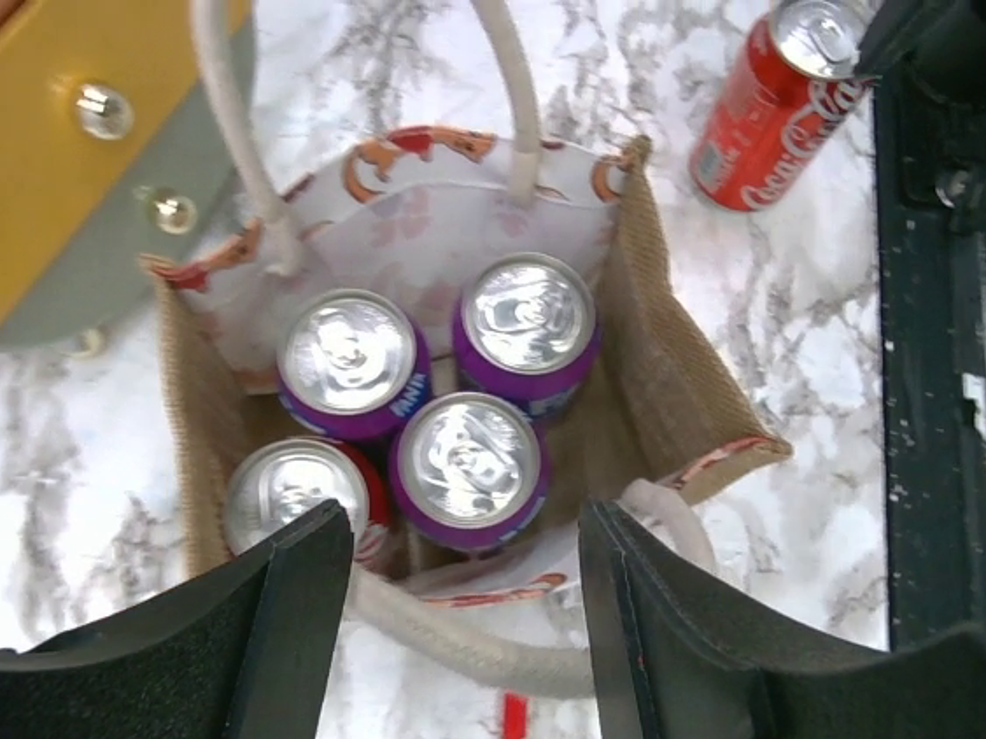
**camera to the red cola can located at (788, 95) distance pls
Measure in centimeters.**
33

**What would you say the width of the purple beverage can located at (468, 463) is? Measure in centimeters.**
6

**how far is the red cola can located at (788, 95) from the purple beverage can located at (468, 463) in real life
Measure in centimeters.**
24

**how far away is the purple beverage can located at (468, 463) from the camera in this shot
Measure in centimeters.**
27

